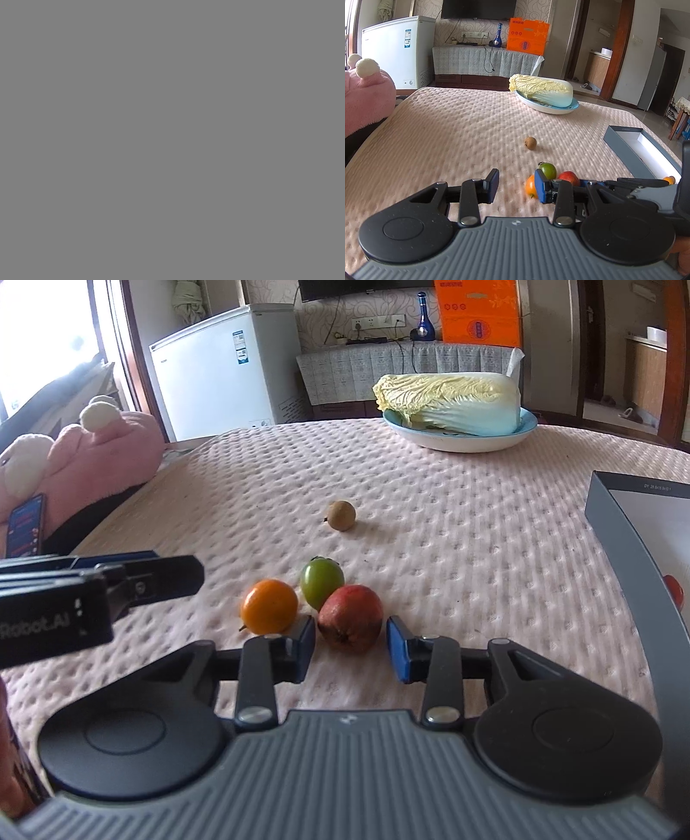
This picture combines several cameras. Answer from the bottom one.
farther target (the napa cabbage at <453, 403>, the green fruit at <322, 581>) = The napa cabbage.
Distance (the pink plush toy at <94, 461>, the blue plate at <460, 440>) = 458 millimeters.
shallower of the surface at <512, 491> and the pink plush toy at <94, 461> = The surface at <512, 491>.
